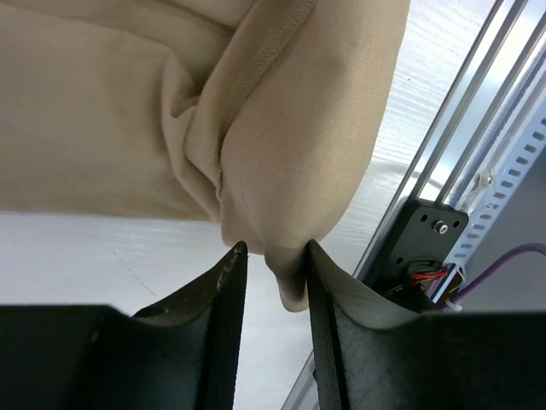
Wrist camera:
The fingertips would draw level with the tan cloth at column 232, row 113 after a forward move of 4.4cm.
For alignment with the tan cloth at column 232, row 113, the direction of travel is left.
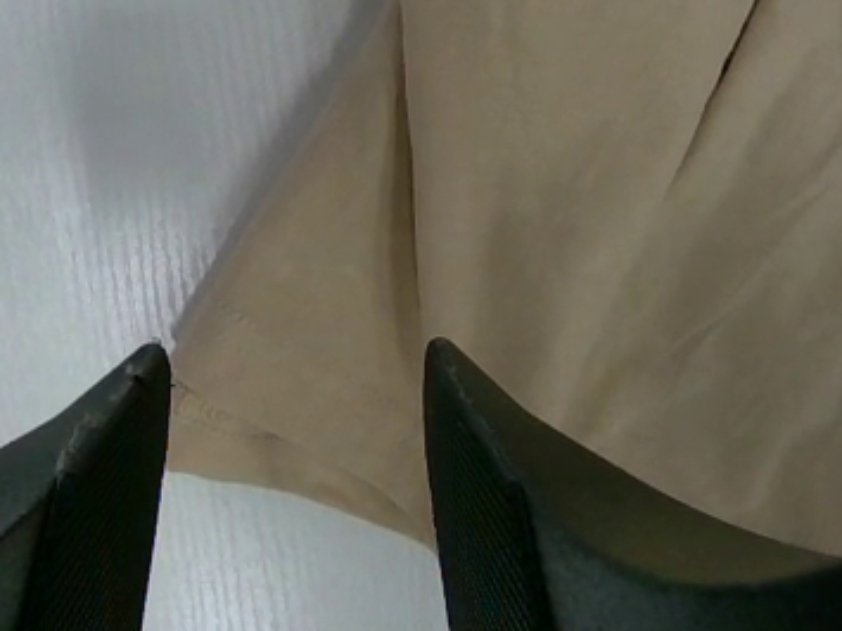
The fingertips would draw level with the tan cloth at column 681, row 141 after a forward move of 7.8cm.
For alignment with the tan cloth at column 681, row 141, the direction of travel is right.
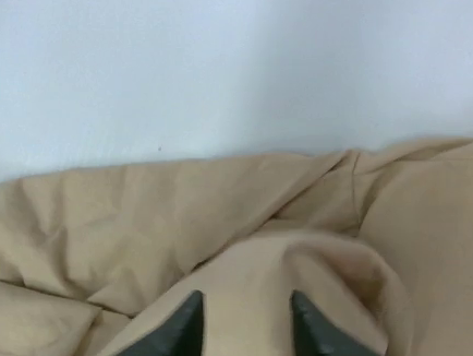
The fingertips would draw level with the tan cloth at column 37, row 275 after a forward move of 11.2cm.
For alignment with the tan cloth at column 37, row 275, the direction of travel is left.
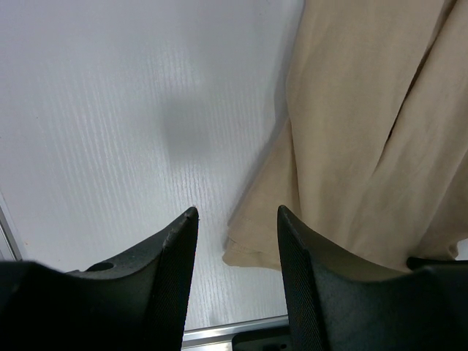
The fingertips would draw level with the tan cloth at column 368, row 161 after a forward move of 7.6cm.
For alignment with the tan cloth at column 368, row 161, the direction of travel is right.
